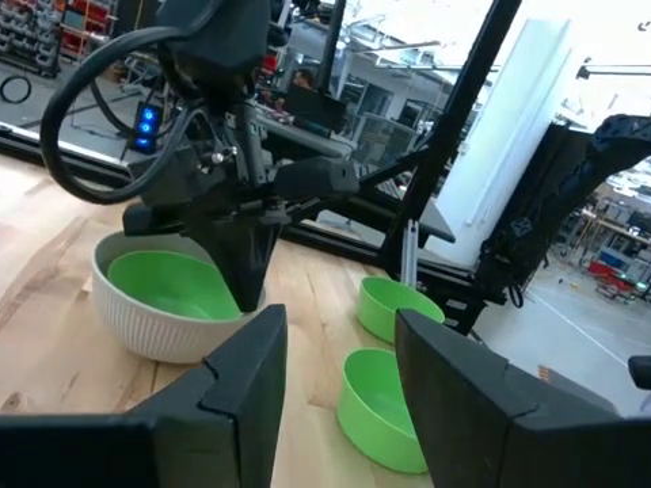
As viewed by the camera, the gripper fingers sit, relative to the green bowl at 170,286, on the right.
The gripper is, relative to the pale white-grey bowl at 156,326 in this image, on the right.
